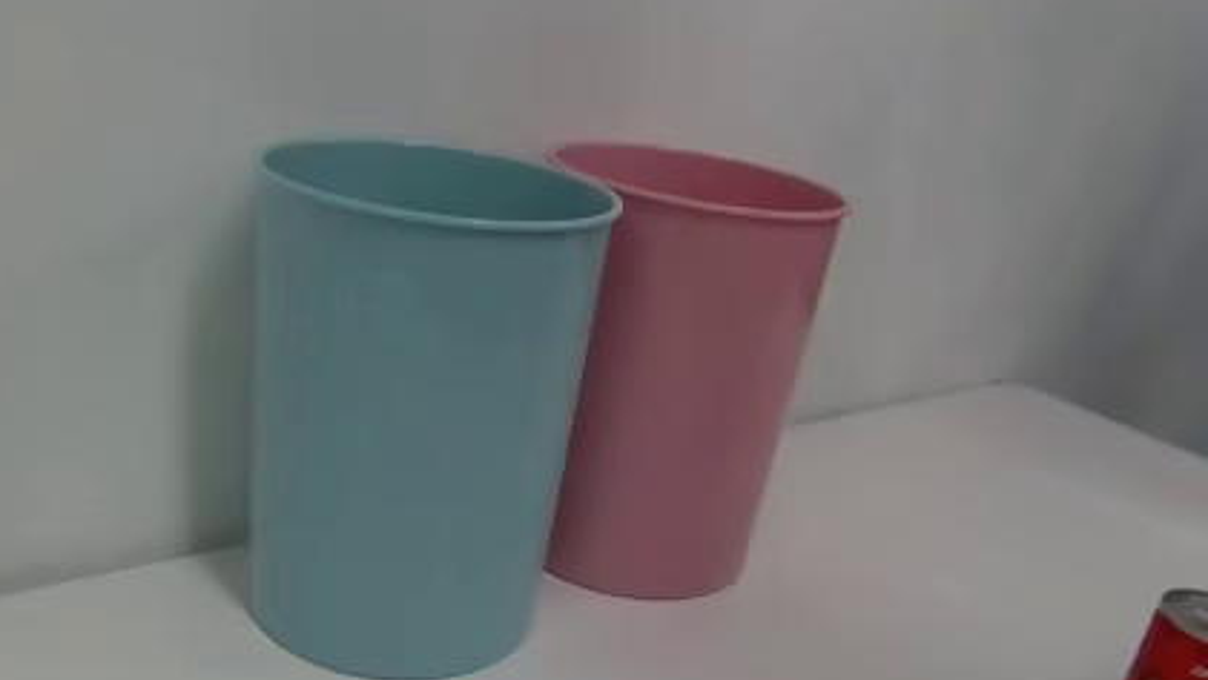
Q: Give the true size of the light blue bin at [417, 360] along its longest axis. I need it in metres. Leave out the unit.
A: 0.265
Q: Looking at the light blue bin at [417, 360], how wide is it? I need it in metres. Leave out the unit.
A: 0.143
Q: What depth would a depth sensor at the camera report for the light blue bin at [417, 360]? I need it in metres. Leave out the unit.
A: 0.457
